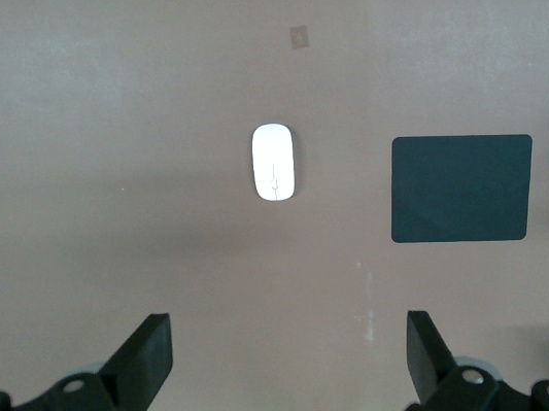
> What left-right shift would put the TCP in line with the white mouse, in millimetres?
52 millimeters left
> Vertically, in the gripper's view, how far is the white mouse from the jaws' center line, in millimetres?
69 millimeters up
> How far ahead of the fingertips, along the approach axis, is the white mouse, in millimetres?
418 millimeters
